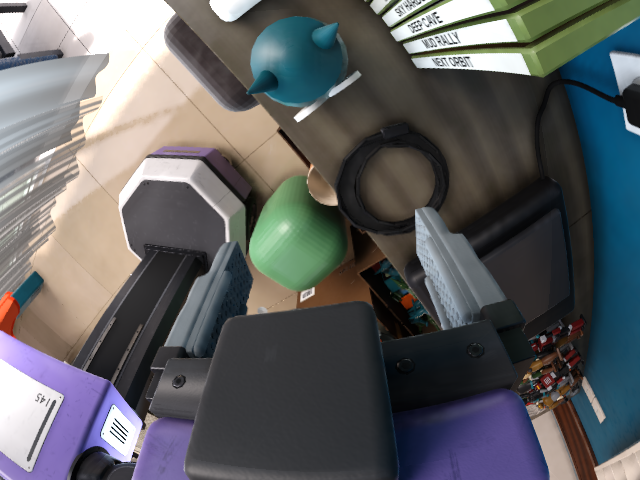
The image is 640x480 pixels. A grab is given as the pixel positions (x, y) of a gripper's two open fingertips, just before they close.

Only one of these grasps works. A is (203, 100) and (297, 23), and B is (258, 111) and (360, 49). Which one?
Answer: B

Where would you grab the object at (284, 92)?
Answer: [[274, 115], [327, 9]]

